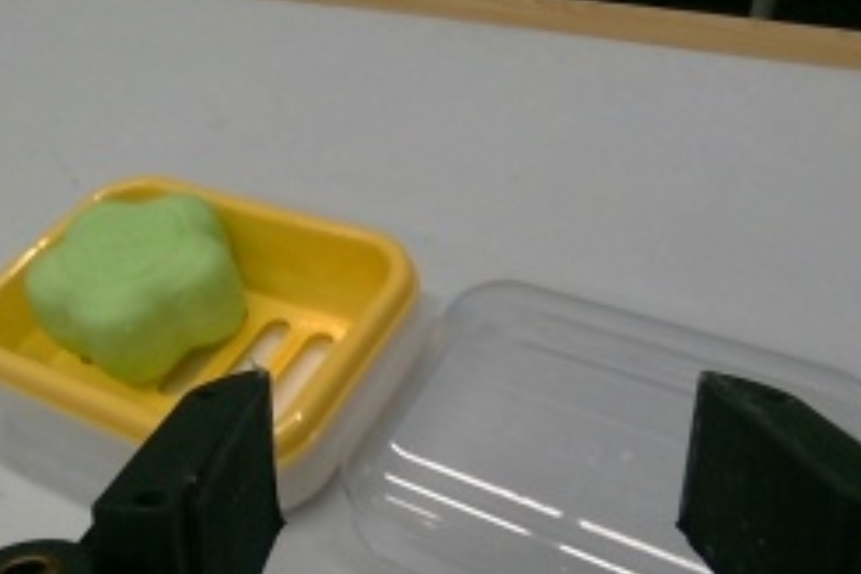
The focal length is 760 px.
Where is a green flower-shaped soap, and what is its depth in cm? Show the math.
Pixel: (134, 281)
Opposite edges: (53, 334), (222, 235)
Apparent size = √((222 − 53)² + (334 − 235)²) = 196 px
Physical size ≈ 5.9 cm
Distance from the camera = focal length × physical size ÷ apparent size = 760 × 5.9 ÷ 196 = 22.9 cm
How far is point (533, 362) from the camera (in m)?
0.24
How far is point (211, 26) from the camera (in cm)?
41.8
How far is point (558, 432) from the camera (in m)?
0.23
